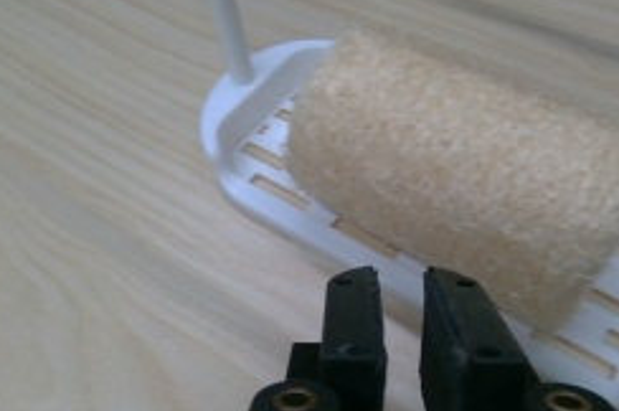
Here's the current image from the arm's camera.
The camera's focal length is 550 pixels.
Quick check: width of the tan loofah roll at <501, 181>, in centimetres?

About 4.3 cm

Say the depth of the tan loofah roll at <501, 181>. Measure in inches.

About 4.4 in

